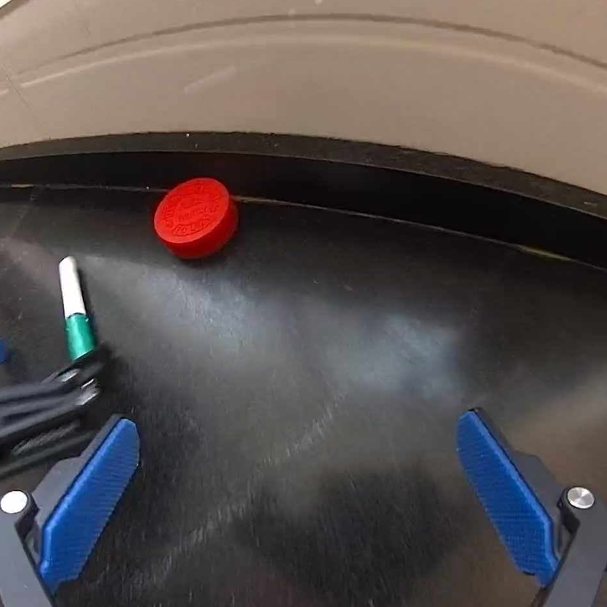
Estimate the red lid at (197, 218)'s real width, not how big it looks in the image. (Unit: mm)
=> 49
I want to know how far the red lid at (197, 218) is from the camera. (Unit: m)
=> 0.219
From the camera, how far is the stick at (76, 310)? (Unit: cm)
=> 20.9
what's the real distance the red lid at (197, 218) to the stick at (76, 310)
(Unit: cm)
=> 9.2
